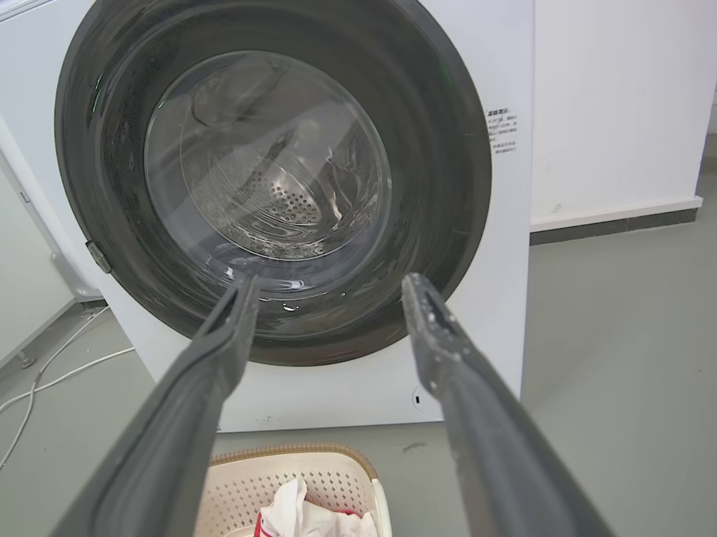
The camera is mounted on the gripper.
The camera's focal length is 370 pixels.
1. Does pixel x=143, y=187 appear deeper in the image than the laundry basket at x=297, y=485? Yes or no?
no
